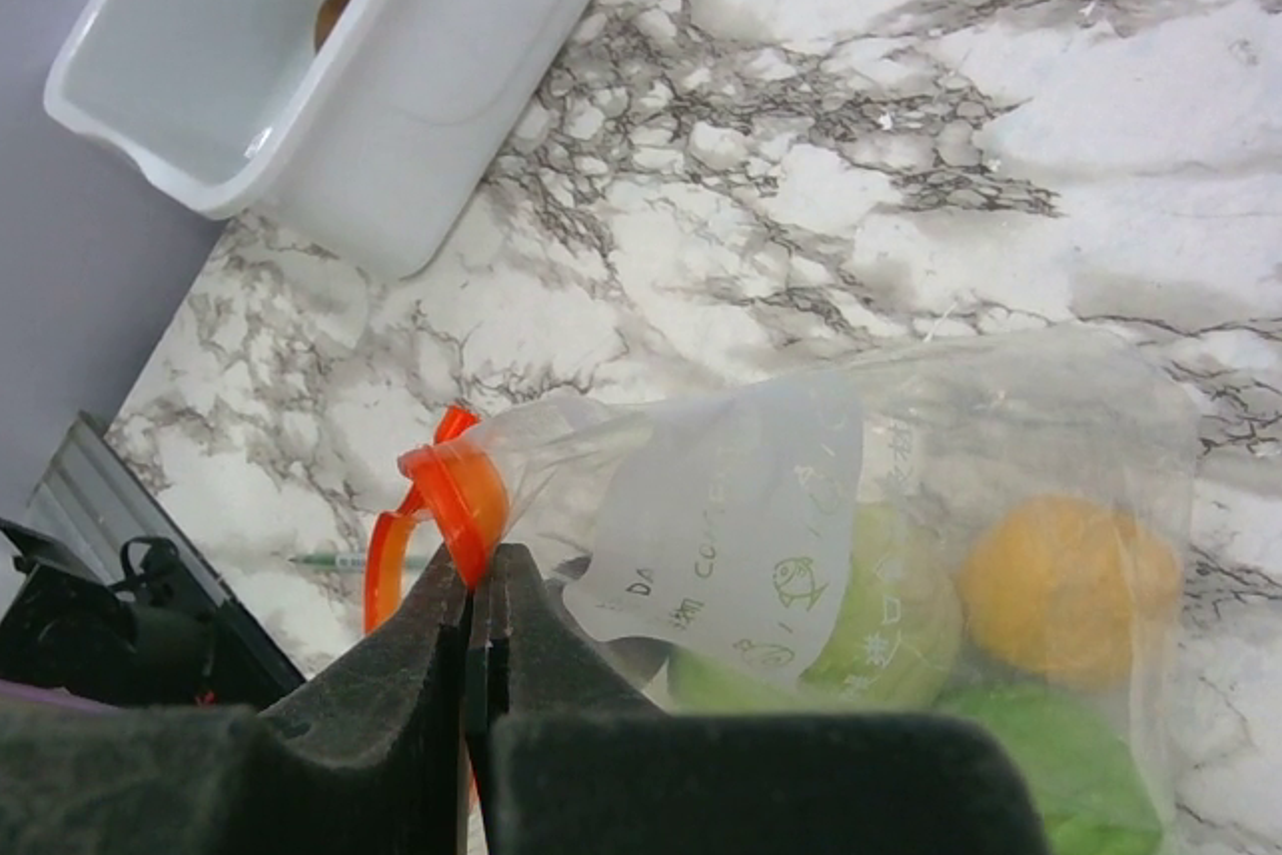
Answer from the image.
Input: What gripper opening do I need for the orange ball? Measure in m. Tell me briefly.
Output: The span of the orange ball from edge to edge is 0.059 m.
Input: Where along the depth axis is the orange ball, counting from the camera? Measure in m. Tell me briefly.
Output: The camera sees the orange ball at a depth of 0.279 m.
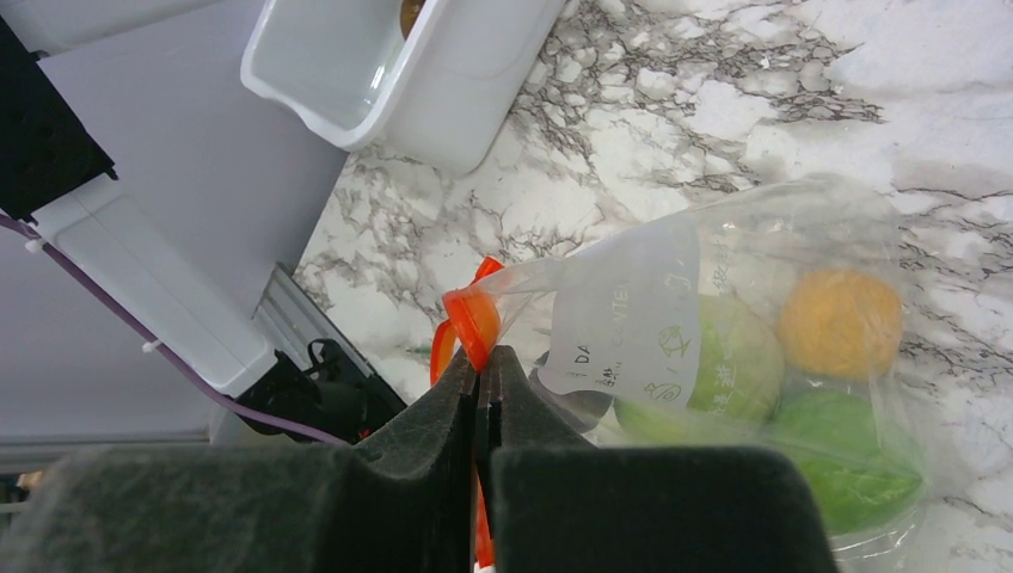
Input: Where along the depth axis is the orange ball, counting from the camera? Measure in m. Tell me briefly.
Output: The camera sees the orange ball at a depth of 0.282 m.
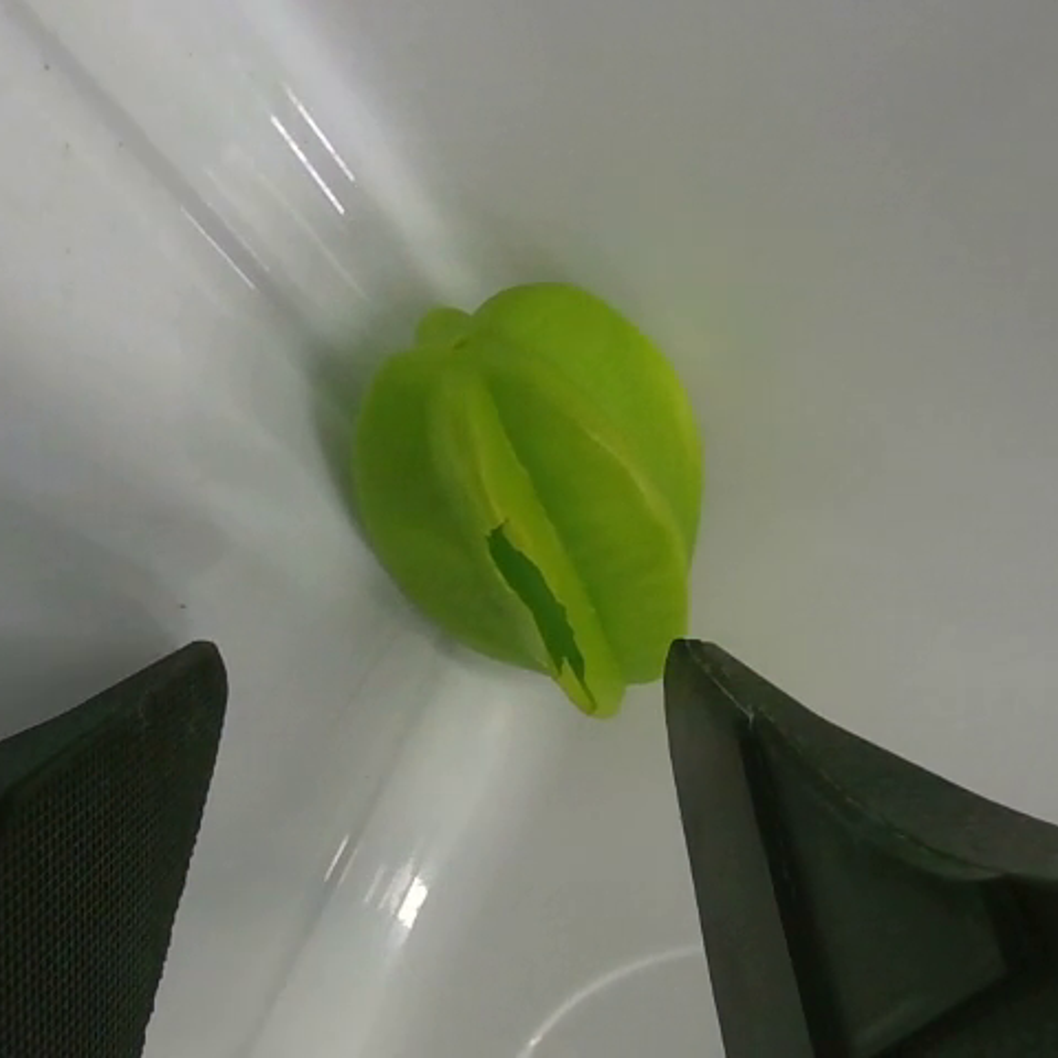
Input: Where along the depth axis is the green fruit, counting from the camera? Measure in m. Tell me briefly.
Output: The camera sees the green fruit at a depth of 0.149 m.
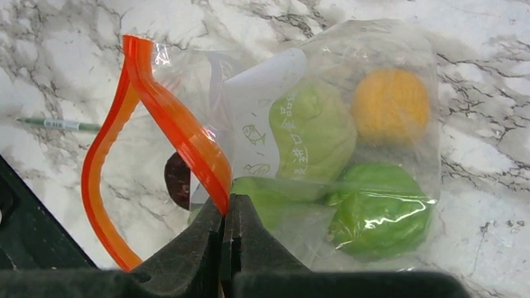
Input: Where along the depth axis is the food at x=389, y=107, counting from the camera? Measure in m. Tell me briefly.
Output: The camera sees the food at x=389, y=107 at a depth of 0.288 m.
